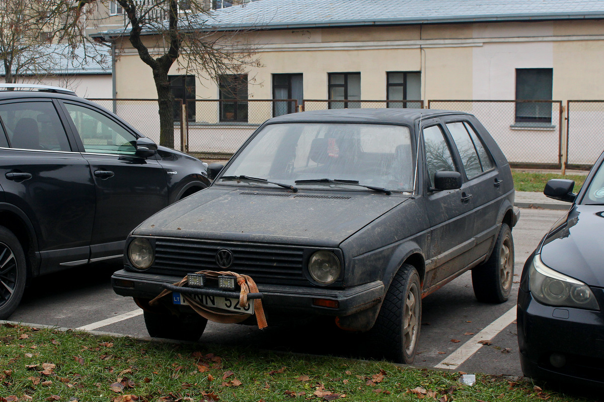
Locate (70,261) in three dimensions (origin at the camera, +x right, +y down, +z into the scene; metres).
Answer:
(-2.08, 0.55, 6.19)

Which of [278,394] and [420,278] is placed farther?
[420,278]

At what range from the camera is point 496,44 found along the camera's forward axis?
22469 mm

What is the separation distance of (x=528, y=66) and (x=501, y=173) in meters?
16.9

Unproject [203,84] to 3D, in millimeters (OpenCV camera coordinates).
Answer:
(-3753, -4464, 26203)

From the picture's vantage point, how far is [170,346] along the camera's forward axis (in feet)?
15.5

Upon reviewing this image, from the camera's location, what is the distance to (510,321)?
583 cm

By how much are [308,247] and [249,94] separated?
2213cm

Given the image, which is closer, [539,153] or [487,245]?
[487,245]

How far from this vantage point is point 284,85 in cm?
2559

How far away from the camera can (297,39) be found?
24875 mm

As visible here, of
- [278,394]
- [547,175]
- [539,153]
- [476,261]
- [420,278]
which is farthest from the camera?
[539,153]

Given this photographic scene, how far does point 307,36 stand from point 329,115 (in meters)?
19.7

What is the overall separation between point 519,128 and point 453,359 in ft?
60.9

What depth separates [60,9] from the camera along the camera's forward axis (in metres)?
17.9

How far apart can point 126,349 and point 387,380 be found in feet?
5.87

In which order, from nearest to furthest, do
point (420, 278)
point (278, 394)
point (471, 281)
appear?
point (278, 394) < point (420, 278) < point (471, 281)

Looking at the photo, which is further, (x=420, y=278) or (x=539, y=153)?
(x=539, y=153)

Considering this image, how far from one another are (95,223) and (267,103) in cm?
1894

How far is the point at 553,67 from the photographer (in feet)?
71.9

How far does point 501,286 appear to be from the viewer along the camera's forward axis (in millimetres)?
6414

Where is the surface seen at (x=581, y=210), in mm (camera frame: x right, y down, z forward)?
(1847, 65, 4547)

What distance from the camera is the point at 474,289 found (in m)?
6.49
